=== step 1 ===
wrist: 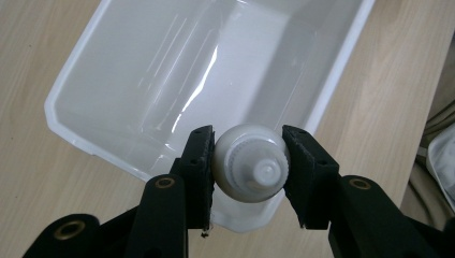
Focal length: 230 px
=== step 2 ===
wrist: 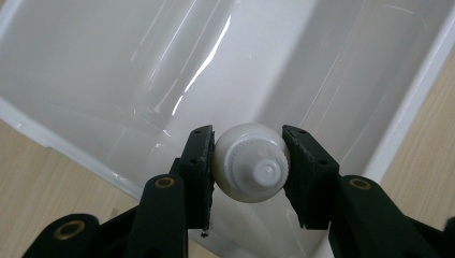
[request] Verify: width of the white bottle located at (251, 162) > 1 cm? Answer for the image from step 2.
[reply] yes
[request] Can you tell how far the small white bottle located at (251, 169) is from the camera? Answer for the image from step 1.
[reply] 8.0 cm
